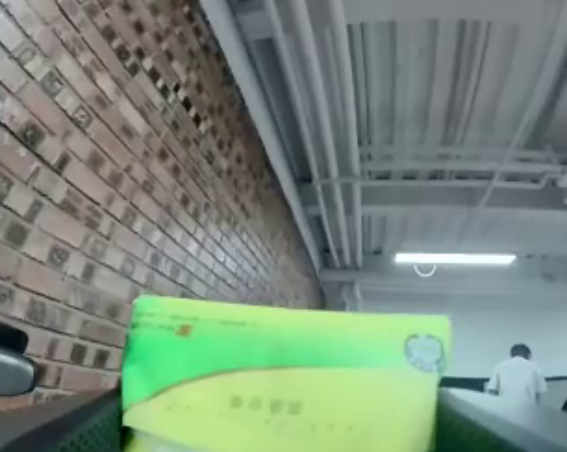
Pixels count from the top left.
Pixel 430,169 and pixel 39,267 differ in depth, and the closer of them is pixel 39,267.
Pixel 495,282 has a depth from the camera of 9.6 feet.
distance from pixel 330,226 to pixel 430,169 is roughly 3.5 feet
